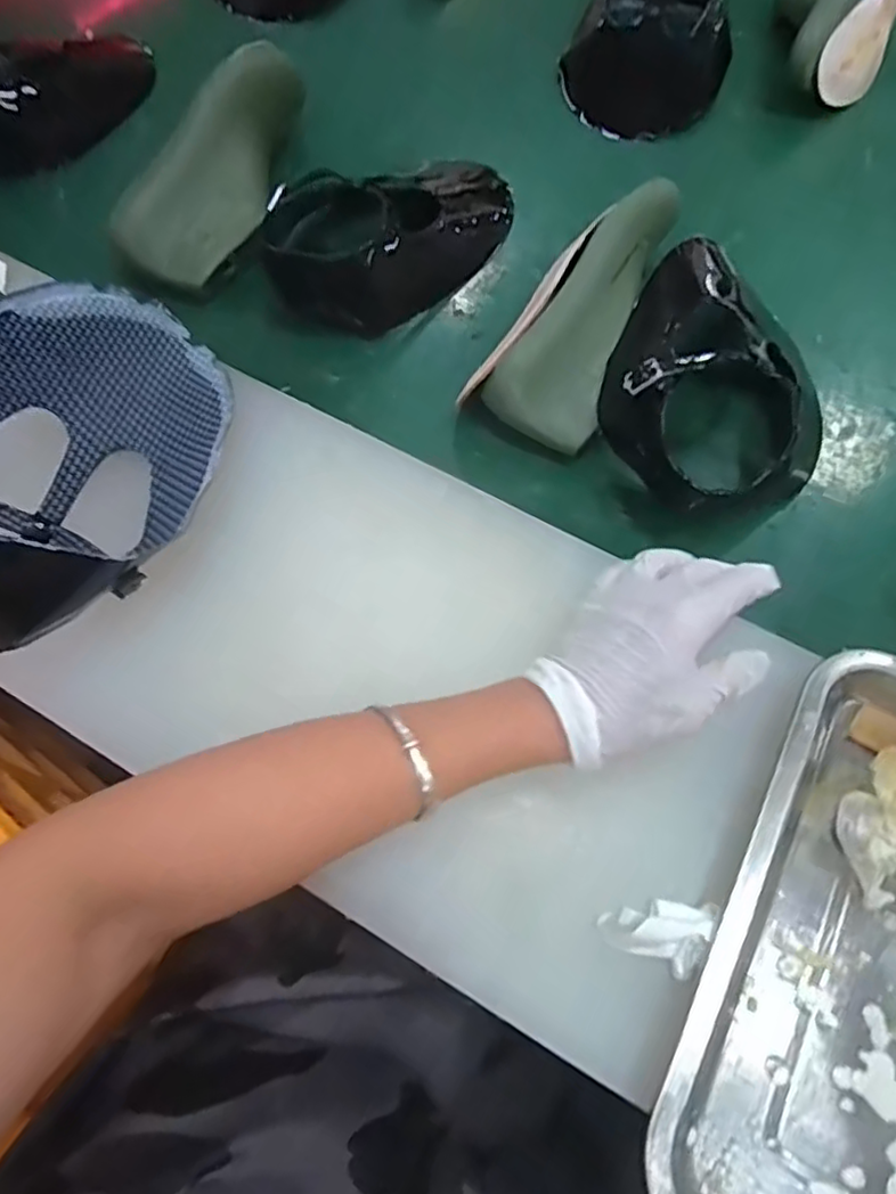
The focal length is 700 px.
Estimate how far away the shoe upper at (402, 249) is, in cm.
54.4
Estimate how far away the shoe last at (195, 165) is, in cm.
55.7
